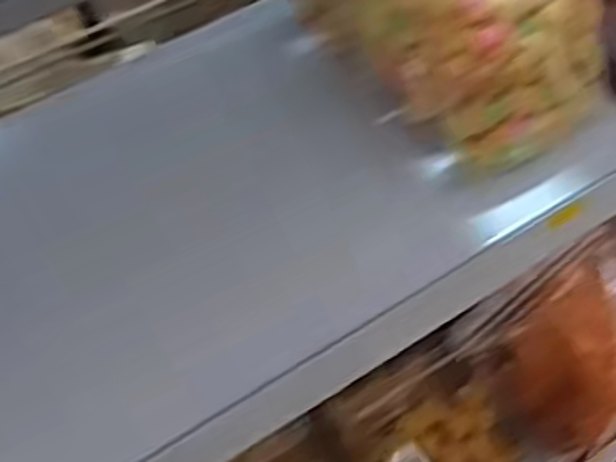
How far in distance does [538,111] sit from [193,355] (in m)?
0.346

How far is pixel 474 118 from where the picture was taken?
506 millimetres

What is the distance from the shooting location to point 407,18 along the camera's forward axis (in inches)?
19.34

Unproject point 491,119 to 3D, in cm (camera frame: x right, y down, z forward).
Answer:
(9.7, -6.0, 50.4)

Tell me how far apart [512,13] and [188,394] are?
0.388 meters

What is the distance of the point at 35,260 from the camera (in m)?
0.706

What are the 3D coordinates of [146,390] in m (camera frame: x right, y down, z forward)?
(-0.110, 0.116, 0.715)

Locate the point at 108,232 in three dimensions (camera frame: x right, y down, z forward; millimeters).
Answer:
(-131, 4, 725)

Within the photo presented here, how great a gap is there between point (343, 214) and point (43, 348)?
0.731ft

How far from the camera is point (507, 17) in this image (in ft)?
1.522

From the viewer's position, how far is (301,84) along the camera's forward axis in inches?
28.38

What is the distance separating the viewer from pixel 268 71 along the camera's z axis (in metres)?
0.720

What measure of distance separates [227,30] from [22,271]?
216 millimetres

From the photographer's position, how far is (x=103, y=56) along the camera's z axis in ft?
2.753

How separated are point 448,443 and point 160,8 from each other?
0.417 m

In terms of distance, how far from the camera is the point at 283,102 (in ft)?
2.380

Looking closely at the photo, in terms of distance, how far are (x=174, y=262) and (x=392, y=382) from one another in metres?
0.179

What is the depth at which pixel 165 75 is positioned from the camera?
72.6 centimetres
